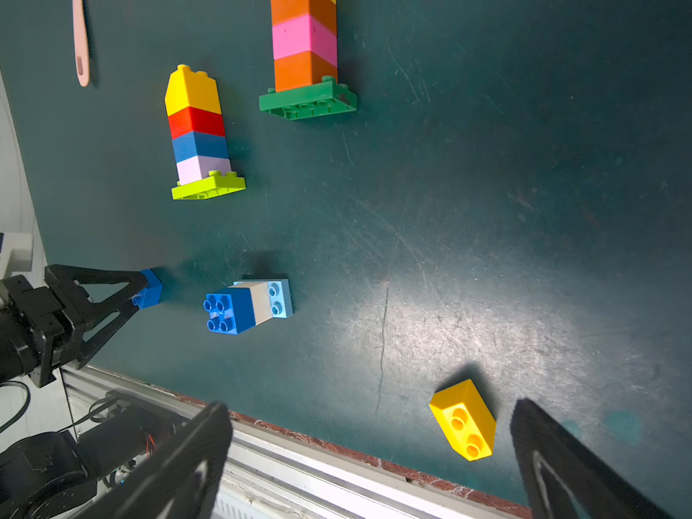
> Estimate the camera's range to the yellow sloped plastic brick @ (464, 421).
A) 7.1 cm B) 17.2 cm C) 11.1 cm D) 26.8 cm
B)
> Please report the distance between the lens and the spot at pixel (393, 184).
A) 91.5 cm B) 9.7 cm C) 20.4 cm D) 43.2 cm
C)
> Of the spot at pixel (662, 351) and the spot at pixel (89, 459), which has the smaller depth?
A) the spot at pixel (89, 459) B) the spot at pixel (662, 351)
B)
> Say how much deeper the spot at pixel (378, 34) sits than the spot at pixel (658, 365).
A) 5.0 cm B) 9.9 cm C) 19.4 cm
A)
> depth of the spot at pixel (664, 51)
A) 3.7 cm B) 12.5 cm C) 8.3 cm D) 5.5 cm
B)
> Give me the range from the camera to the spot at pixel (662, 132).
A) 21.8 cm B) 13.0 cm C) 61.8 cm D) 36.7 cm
B)
